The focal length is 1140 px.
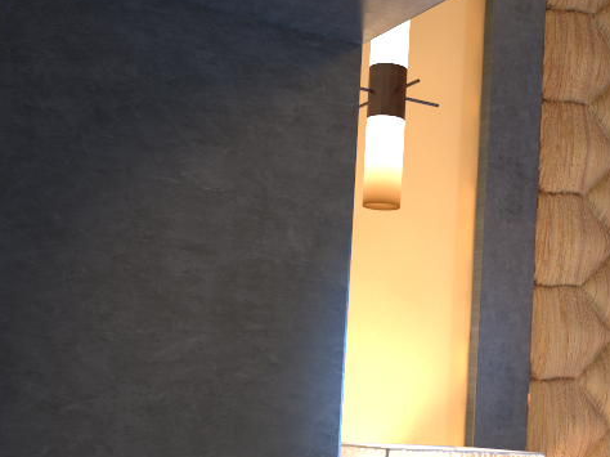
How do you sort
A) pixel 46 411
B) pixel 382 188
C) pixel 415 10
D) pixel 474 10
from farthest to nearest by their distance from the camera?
pixel 474 10 → pixel 382 188 → pixel 415 10 → pixel 46 411

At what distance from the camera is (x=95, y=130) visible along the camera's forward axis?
5.63 ft

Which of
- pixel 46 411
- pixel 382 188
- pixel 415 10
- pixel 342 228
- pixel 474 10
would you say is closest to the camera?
pixel 46 411

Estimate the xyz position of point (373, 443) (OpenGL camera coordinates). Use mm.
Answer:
(184, -582, -3061)

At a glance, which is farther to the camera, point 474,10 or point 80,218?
point 474,10

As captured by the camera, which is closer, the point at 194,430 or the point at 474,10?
the point at 194,430

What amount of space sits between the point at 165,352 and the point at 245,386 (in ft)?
0.45

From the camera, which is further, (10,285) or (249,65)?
(249,65)

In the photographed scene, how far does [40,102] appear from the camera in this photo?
1686 mm

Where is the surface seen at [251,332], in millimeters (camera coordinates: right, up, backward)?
(-83, -162, -1781)

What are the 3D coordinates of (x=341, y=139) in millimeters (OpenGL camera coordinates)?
(61, 143, -1891)

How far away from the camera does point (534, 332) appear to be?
347 cm

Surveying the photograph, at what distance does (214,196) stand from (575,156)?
2.04 meters

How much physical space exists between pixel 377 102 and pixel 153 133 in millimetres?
932

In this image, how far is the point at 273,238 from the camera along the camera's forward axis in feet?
5.96

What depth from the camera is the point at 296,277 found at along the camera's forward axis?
5.99 ft

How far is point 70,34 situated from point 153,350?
1.54 ft

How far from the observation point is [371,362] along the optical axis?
328 cm

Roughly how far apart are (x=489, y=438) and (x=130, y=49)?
2004 millimetres

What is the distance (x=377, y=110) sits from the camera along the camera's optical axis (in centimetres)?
259

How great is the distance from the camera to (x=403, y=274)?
336 centimetres

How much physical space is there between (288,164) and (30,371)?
0.52m

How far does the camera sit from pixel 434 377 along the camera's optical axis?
3.36m
